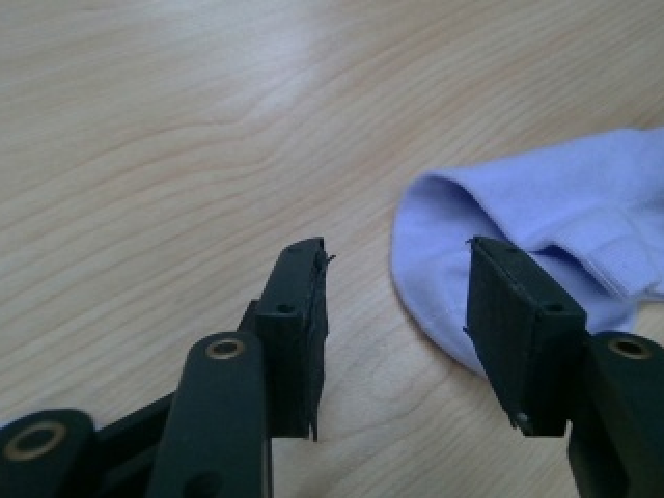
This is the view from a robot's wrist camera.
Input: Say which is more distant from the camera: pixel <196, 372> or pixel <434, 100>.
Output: pixel <434, 100>
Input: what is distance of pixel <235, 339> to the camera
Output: approx. 0.075 m
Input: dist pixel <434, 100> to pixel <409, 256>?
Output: approx. 0.085 m
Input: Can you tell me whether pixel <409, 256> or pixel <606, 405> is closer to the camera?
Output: pixel <606, 405>
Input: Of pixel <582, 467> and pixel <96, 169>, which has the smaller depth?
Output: pixel <582, 467>
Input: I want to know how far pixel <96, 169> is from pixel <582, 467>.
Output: approx. 0.176 m
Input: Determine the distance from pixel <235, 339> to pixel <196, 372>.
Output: approx. 0.010 m
